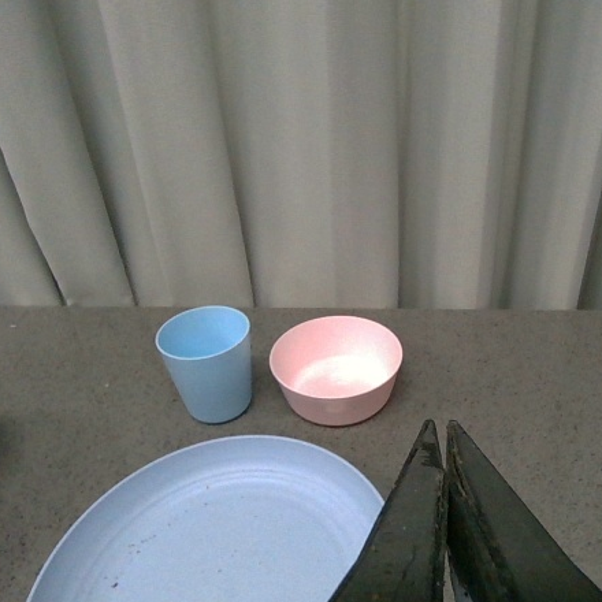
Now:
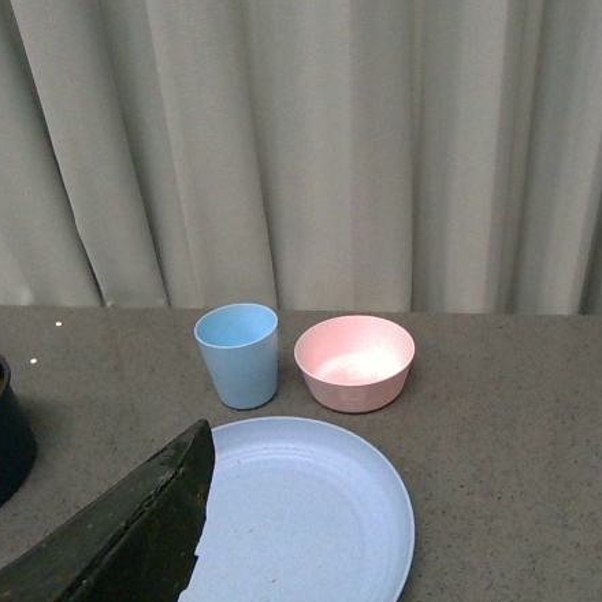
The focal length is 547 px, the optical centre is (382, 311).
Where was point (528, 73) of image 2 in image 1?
[525, 46]
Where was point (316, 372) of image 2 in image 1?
[293, 383]
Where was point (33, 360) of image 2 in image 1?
out of view
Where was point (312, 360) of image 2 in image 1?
[289, 369]
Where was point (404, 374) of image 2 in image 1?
[390, 382]
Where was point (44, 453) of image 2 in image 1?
out of view
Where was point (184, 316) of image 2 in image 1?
[151, 316]
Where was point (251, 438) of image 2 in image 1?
[220, 460]
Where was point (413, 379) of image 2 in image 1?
[402, 385]
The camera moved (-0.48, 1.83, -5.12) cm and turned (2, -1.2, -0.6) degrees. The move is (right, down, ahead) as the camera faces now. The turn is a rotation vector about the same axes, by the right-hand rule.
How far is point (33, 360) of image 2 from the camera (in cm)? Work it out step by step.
Same point in image 1: out of view, so can't triangulate
Estimated depth ≈ 60.9 cm
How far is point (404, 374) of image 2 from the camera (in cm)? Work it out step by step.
Same point in image 1: (390, 382)
Lens distortion: small
With the camera's turn undone = (390, 382) rotated by (-2, 1.2, 0.6) degrees = (401, 402)
Parallax in y = 402 − 374 = 28 px
Pixels from centre = 402 − 311 = 91 px
Depth = (focal length × move down − pixels from centre × move ahead) / parallax = (547 × 1.83 − 91 × (-5.12)) / 28 = (1001.01 − (-465.92)) / 28 = 1466.93 / 28 = 52.4 cm
